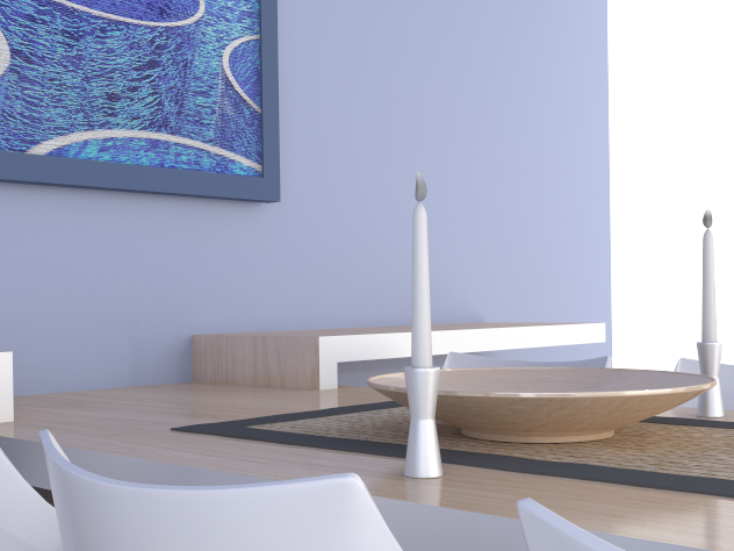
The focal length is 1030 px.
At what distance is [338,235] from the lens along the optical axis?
3.07 meters

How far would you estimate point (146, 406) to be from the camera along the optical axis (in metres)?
2.01

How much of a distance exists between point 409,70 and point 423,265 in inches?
89.1

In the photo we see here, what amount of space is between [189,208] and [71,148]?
0.41 metres

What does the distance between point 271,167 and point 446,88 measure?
0.94 metres

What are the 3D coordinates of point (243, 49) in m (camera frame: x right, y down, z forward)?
(-0.33, -0.59, 2.72)

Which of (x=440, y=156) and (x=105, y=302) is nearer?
(x=105, y=302)

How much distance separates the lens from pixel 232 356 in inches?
99.9

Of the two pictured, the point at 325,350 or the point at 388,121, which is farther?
the point at 388,121

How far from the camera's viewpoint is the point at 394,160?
3270 mm

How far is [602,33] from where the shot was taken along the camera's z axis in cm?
427

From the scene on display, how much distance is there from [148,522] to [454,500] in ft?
1.10

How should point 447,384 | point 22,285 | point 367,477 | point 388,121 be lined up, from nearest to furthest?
point 367,477, point 447,384, point 22,285, point 388,121

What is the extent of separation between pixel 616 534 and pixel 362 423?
32.5 inches

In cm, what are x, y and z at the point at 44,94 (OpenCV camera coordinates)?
(-72, -40, 227)

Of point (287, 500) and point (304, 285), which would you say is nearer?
point (287, 500)

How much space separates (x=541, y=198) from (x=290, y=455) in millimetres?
2722

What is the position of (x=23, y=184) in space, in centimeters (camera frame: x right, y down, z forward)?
(-78, -21, 230)

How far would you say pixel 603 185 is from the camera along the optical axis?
4.25m

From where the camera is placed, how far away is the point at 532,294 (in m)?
3.84

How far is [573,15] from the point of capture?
4103 mm

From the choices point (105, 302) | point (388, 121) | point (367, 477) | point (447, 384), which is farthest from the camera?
point (388, 121)

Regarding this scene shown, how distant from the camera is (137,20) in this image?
2468 mm
